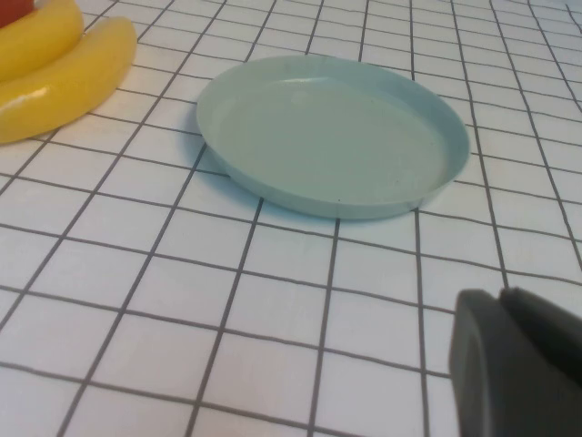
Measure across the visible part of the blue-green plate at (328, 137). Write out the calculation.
Actual span ≈ 18.7 cm
Opposite edges: (197, 114), (465, 161)
Span in pixels = √((465 − 197)² + (161 − 114)²) = 272 px
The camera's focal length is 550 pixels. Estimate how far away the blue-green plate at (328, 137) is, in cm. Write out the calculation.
Depth = focal length × actual span / span in pixels = 550 × 18.7 / 272 = 37.8 cm
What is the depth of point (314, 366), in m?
0.263
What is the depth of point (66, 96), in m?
0.367
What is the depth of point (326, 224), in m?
0.343
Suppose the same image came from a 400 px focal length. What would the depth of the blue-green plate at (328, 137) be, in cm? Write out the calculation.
Depth = focal length × actual span / span in pixels = 400 × 18.7 / 272 = 27.5 cm
